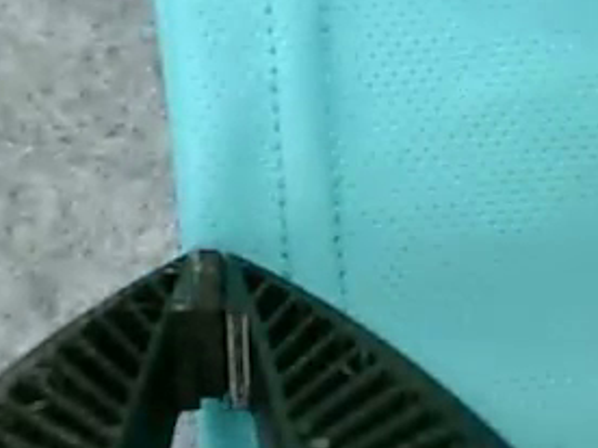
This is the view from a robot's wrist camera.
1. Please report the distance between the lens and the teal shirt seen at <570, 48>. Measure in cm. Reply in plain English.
Along the camera's viewing axis, the teal shirt seen at <570, 48> is 11.9 cm out.
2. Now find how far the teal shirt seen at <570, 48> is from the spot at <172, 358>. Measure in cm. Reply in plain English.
As the crow flies, the spot at <172, 358> to the teal shirt seen at <570, 48> is 6.0 cm.
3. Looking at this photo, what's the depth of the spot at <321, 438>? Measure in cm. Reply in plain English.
The spot at <321, 438> lies at roughly 9.5 cm from the camera.
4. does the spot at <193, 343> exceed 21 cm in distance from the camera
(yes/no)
No
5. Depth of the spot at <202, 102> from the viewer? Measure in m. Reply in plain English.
The depth of the spot at <202, 102> is 0.121 m.
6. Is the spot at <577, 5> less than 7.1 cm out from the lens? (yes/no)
No
